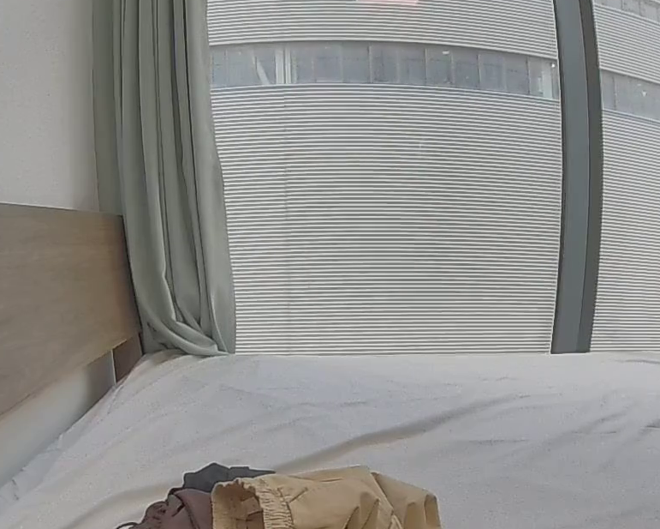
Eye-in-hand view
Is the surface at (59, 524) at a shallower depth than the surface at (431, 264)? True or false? True
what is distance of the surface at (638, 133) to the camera 160 centimetres
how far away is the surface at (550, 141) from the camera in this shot 168 centimetres
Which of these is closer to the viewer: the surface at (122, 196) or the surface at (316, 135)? The surface at (122, 196)
